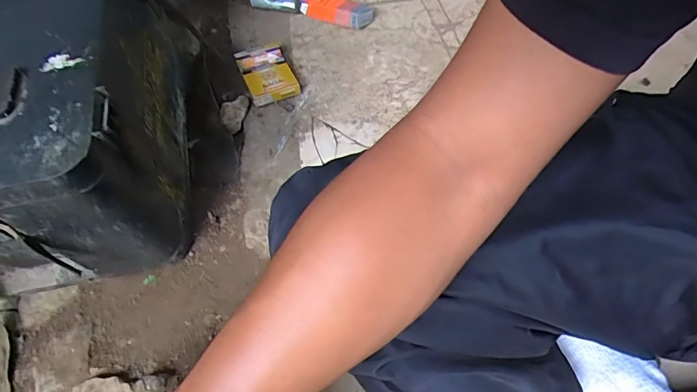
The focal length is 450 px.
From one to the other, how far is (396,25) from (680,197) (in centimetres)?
49.1

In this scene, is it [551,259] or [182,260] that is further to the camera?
[182,260]

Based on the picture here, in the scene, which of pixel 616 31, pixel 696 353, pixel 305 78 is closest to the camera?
pixel 616 31

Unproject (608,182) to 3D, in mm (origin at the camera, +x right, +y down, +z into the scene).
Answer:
(190, -10, 330)

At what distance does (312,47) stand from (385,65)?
0.117 metres

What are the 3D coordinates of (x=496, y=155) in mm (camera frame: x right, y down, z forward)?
(76, -20, 230)

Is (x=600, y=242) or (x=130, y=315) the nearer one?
(x=600, y=242)

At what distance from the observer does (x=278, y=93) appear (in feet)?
2.028

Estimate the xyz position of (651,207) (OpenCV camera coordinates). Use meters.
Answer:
(0.219, 0.008, 0.325)

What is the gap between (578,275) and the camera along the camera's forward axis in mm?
317

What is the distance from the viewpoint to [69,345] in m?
0.499

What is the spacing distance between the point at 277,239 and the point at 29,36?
0.986 feet

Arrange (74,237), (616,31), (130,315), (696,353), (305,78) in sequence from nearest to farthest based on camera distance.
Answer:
(616,31) < (696,353) < (74,237) < (130,315) < (305,78)

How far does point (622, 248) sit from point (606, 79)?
0.519 feet

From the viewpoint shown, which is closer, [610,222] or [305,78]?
[610,222]

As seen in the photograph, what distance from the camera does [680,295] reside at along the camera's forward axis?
33.3 cm

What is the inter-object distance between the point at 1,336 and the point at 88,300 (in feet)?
0.302

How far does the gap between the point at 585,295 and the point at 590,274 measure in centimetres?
1.5

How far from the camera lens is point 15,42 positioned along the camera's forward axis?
399 mm

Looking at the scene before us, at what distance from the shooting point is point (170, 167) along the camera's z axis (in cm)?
53.3

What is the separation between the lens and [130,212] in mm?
431

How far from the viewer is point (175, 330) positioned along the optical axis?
1.641 ft

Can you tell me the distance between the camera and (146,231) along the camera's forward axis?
461 millimetres
